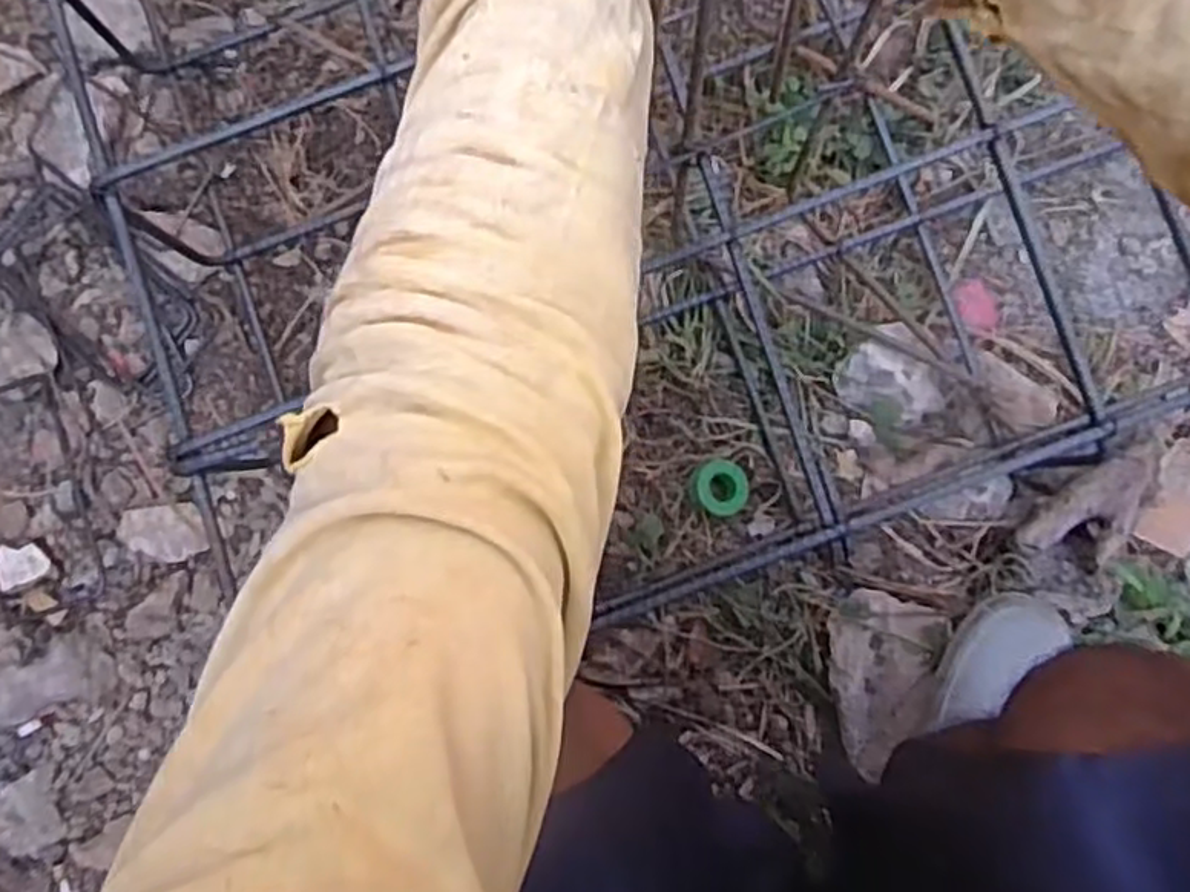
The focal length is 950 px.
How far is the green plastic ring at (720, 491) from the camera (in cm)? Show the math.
Endpoints: (721, 458), (721, 517)
Physical size ≈ 4.8 cm
Size in the image = 517 − 458 = 59 px
Distance = focal length × physical size ÷ size in the image = 950 × 4.8 ÷ 59 = 77.3 cm
